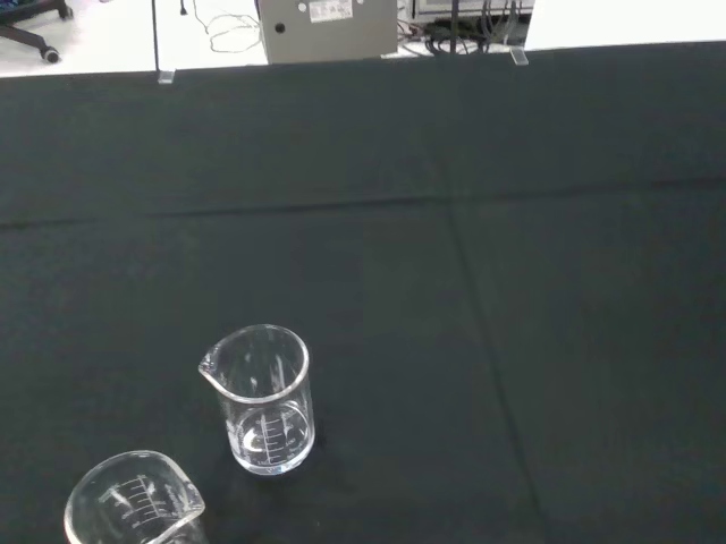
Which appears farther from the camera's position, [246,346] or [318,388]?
[318,388]

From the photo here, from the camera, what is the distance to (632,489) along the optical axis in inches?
19.86

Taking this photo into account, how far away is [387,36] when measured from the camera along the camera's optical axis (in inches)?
82.18

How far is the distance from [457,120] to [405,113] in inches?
2.64

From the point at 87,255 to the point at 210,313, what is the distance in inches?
6.15

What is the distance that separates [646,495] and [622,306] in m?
0.191

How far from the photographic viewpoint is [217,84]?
945 mm

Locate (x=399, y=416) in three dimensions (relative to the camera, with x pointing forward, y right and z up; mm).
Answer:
(550, 27, -114)

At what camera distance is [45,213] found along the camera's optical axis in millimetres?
742

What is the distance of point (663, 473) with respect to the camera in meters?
0.514

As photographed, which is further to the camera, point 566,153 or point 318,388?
point 566,153

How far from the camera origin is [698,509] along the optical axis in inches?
19.43

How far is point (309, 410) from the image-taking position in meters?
0.499

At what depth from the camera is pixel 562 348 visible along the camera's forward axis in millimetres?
601

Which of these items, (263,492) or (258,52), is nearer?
(263,492)

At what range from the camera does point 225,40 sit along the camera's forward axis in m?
2.433

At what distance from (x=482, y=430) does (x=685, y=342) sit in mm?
206

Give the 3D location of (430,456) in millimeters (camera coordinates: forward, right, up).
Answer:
(525, 49, -139)

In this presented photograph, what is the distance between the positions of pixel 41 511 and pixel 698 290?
1.908 feet

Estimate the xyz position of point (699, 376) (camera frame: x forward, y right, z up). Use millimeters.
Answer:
(579, 275, -86)

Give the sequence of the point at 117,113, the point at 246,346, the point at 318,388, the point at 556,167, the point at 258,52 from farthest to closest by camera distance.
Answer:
the point at 258,52 > the point at 117,113 > the point at 556,167 > the point at 318,388 > the point at 246,346

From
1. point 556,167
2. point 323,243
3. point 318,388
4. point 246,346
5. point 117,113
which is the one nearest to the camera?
point 246,346

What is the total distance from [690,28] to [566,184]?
1008mm
